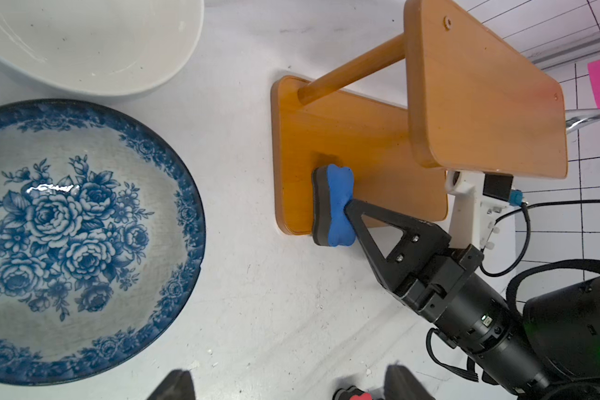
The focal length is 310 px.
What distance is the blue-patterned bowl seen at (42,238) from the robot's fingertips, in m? ~0.154 m.
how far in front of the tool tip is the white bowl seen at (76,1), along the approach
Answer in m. ~0.162 m.
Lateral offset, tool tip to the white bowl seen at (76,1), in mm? 124 mm to the left.
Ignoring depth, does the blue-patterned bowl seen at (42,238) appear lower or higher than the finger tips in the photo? Higher.
